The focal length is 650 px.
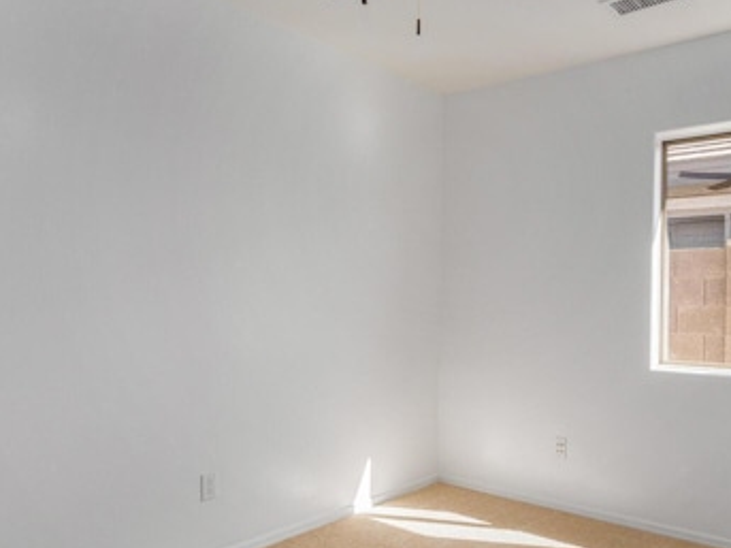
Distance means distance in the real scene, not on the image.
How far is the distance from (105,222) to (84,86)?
1.78 feet

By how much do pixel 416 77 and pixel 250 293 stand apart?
5.88 ft

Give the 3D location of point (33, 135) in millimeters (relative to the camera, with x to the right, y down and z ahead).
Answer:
(-1215, -514, 2711)

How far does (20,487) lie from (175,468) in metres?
0.63

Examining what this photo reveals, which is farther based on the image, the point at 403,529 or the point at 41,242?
the point at 403,529

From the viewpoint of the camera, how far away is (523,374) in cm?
398

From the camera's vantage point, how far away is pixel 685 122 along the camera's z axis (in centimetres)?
329

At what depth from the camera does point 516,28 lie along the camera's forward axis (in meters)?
3.30

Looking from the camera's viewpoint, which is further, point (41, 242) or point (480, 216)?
point (480, 216)

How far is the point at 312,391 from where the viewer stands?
366 cm

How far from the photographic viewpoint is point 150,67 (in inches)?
120

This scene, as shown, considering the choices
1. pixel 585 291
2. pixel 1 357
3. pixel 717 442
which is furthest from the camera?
pixel 585 291

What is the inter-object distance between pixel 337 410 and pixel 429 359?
85 centimetres

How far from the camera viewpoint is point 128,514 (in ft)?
9.62

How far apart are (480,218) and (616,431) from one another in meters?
1.61

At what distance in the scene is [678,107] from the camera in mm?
3320

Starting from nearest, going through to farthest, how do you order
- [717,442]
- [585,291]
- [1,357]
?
1. [1,357]
2. [717,442]
3. [585,291]

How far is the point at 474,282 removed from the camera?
14.0ft

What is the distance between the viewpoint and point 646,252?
3437 millimetres

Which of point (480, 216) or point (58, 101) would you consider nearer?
point (58, 101)

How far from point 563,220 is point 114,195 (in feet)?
7.81

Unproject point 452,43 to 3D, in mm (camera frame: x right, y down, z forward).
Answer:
(492, -1246, 3556)

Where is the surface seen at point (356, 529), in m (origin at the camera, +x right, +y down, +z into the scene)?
(-0.03, 1.40, 3.58)
